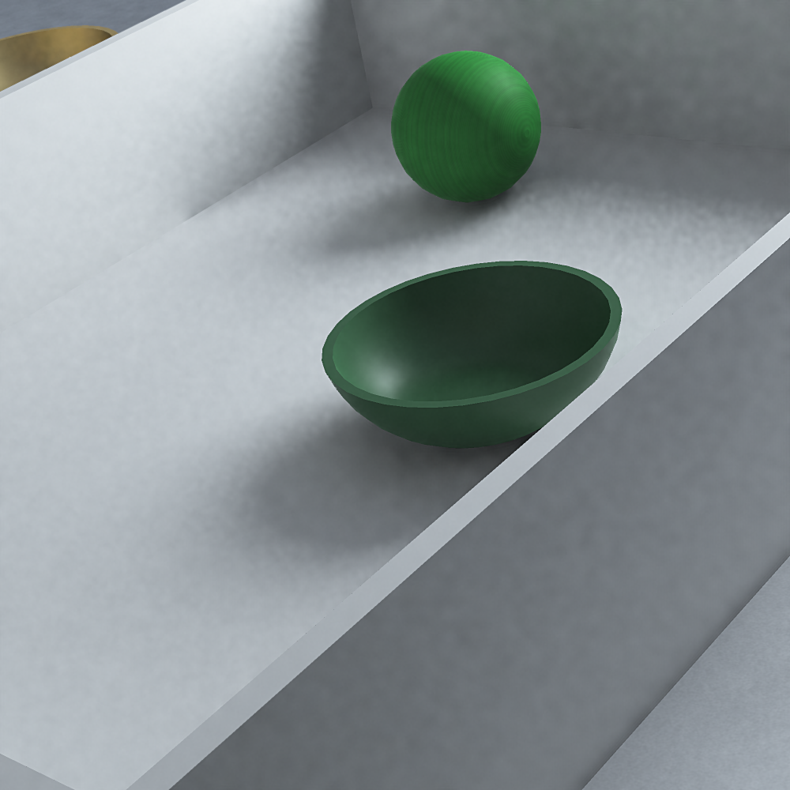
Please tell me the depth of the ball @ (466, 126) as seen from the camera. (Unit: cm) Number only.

57.4

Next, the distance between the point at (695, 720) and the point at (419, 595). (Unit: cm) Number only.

9.2

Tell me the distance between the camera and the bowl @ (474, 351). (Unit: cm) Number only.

49.9

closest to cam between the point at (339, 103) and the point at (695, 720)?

point at (695, 720)

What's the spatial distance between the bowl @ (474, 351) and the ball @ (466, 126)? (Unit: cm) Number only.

10.6

